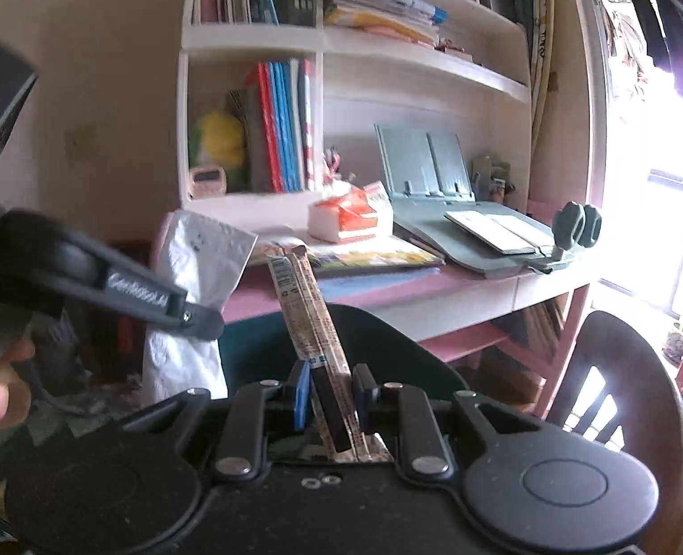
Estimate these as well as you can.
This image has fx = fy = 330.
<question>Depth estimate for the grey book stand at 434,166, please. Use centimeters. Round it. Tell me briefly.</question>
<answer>Looks like 89 cm.</answer>
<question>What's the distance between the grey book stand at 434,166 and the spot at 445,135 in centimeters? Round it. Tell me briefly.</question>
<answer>Looks like 13 cm.</answer>
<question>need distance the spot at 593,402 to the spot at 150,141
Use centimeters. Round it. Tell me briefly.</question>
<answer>roughly 101 cm</answer>
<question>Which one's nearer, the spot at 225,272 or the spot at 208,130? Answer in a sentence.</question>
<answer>The nearer one is the spot at 225,272.</answer>
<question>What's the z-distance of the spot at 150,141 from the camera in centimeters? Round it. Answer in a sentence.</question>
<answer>The camera is 69 cm from the spot at 150,141.</answer>
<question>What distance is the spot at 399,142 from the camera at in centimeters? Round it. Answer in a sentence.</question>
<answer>It's 84 cm away.</answer>
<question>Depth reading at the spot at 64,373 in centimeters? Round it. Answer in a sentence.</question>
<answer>That's 59 cm.</answer>
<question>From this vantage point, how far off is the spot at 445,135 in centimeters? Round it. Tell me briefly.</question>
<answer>About 92 cm from the camera.</answer>
